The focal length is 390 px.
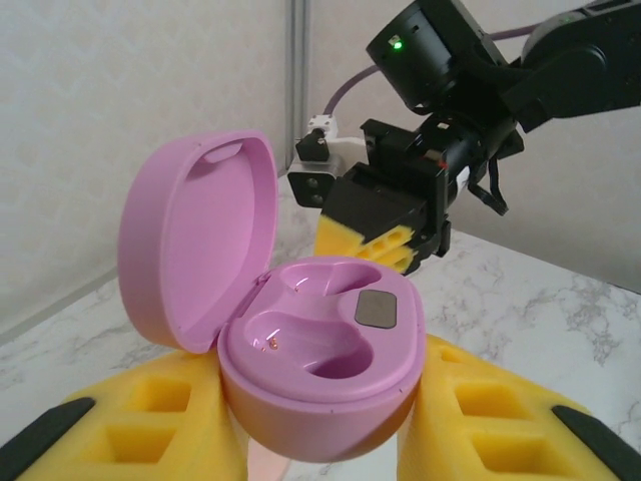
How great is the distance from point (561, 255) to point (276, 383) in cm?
76.1

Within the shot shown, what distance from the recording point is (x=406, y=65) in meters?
0.279

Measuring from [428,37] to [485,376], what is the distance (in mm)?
263

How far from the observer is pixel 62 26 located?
1.366ft

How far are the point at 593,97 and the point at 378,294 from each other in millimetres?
232

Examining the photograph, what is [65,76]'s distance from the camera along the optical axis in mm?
436

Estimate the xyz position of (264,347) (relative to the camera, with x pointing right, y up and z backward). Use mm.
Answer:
(-10, -21, -75)

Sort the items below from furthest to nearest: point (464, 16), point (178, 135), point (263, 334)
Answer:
1. point (178, 135)
2. point (464, 16)
3. point (263, 334)

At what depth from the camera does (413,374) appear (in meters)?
0.066

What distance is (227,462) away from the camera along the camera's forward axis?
0.216 feet

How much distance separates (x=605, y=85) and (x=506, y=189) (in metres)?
0.483

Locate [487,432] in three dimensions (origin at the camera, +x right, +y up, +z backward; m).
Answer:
(0.023, -0.026, -0.053)

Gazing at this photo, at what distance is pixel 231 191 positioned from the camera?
94 mm

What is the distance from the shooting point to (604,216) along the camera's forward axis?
0.620 meters

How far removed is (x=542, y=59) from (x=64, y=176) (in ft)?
1.680

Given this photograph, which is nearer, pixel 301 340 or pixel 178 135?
pixel 301 340

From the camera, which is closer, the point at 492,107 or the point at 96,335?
the point at 492,107

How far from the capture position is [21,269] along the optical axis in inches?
18.66

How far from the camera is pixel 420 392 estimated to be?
0.065m

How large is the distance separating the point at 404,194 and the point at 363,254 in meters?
0.045

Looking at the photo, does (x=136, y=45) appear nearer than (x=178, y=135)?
Yes

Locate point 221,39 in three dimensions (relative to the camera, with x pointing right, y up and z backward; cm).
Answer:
(-15.2, 31.3, -60.8)

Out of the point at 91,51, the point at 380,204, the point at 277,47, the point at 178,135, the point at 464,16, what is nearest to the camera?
the point at 380,204
